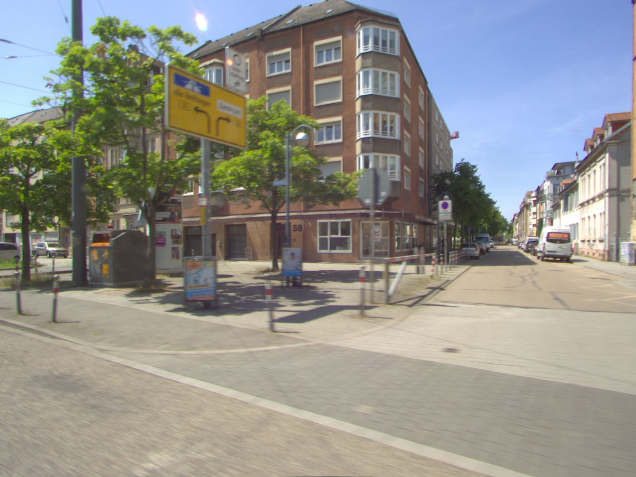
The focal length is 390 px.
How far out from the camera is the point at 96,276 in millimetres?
12522

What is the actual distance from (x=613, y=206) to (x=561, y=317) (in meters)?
25.7

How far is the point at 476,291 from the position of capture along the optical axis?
1169 cm

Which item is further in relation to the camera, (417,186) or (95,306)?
(417,186)

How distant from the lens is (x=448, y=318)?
25.6 ft

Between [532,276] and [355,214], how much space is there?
11.1m

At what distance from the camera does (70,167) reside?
44.2 feet

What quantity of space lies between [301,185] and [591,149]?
107 ft

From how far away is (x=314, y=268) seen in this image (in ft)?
70.8

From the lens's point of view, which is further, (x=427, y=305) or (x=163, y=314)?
(x=427, y=305)

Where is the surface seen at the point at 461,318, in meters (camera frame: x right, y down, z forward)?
(2.88, 1.55, 7.74)

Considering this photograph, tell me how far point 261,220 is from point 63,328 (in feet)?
76.2

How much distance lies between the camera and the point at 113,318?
25.8 ft

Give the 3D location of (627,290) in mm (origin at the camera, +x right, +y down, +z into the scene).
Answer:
(9599, 1563, 11899)

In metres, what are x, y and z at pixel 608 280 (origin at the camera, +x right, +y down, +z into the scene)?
(11.59, 1.60, 15.28)

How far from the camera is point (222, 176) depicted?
53.2 feet

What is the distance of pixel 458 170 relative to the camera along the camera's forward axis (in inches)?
1635

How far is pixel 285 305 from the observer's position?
365 inches

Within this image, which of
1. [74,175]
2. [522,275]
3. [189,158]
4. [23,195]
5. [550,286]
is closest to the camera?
[189,158]

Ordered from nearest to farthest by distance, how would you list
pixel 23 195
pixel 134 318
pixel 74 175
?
pixel 134 318
pixel 23 195
pixel 74 175

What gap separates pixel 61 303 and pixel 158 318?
338 cm

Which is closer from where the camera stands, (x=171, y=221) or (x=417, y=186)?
(x=171, y=221)

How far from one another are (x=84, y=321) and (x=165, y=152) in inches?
231
